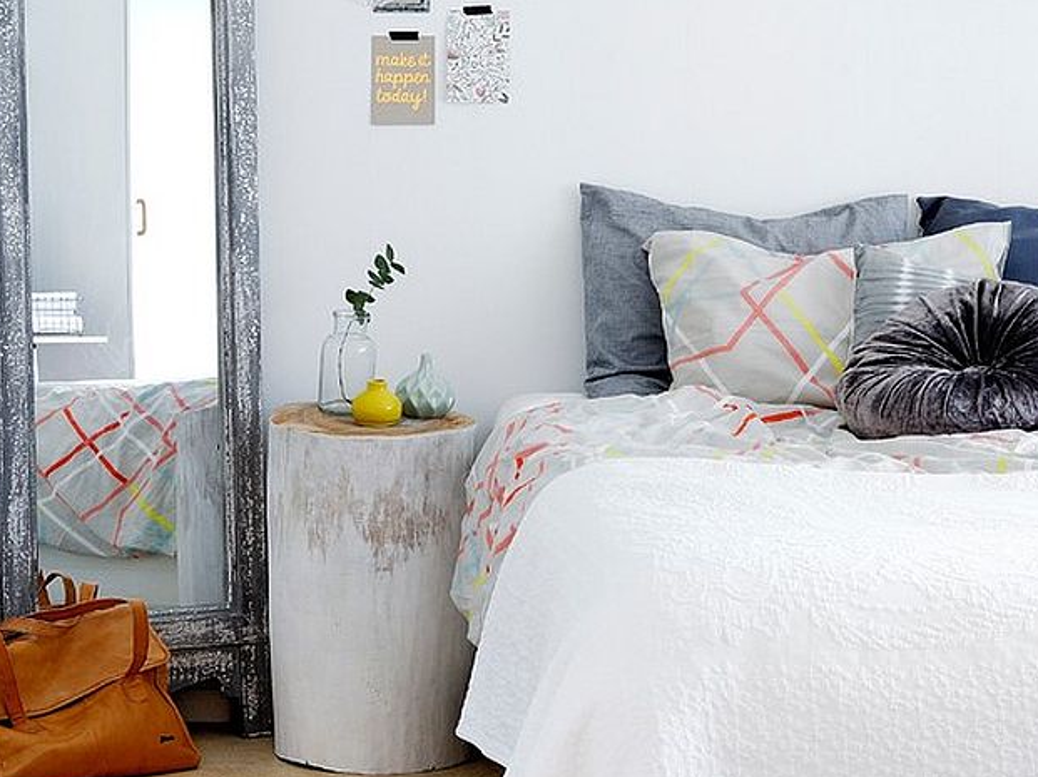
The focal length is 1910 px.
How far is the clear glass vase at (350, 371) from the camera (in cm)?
355.5
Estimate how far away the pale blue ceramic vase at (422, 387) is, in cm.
350.6
